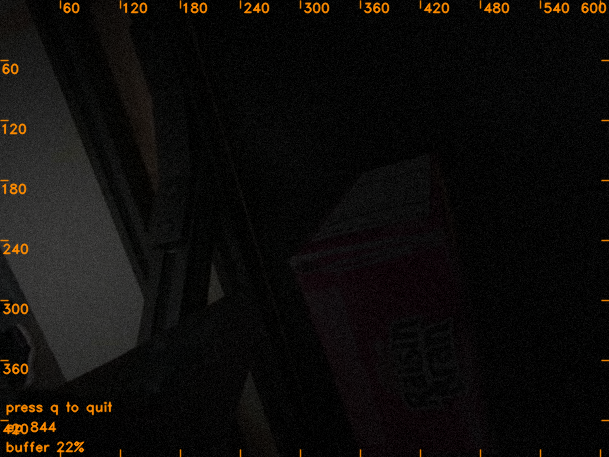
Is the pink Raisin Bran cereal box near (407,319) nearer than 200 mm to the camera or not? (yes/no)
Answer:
Yes
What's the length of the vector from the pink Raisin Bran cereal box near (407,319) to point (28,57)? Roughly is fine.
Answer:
roughly 254 mm
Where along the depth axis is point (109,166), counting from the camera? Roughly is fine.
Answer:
Depth: 228 mm.
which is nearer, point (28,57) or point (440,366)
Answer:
Pretty sure it's point (440,366).
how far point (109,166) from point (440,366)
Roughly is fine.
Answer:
Just about 198 mm.
